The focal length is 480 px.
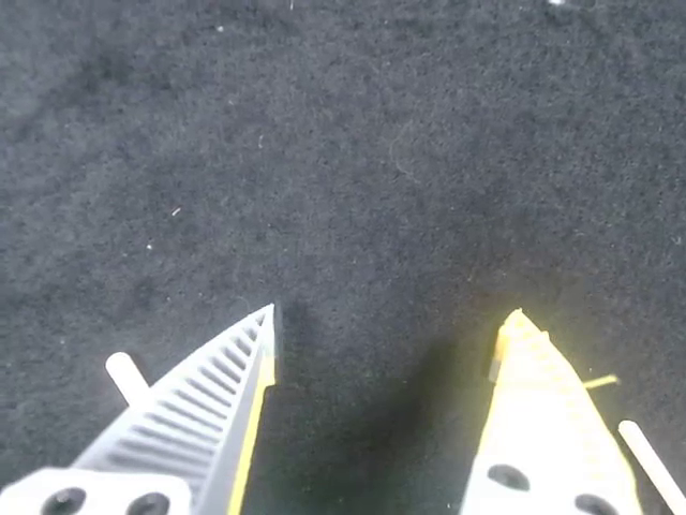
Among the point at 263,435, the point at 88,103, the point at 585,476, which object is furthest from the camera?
the point at 263,435

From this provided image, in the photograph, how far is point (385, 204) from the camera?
0.471 feet

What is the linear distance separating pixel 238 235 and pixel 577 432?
0.310ft

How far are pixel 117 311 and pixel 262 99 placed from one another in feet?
0.230

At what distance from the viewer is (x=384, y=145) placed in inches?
5.57

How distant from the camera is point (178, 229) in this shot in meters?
0.133

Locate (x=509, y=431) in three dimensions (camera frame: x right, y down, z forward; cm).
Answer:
(2.9, 3.0, 8.4)

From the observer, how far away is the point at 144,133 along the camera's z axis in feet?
0.420

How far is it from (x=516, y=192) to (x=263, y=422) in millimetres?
104

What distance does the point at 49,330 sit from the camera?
129 mm

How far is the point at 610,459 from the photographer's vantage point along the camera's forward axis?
0.253 feet

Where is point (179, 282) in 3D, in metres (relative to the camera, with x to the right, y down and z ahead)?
(-0.045, 0.007, 0.134)

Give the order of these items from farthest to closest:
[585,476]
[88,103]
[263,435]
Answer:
[263,435] > [88,103] > [585,476]

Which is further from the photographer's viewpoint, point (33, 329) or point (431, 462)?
point (431, 462)

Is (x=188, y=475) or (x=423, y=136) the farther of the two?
(x=423, y=136)

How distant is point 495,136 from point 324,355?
0.084 m

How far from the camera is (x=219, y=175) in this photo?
0.437 feet

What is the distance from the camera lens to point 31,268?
0.127 metres

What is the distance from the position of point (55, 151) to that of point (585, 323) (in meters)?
0.167

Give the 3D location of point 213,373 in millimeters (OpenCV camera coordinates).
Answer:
(-27, 25, 103)

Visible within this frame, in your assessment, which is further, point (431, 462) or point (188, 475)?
point (431, 462)

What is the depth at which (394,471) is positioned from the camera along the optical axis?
0.155m

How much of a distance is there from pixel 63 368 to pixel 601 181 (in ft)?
0.558
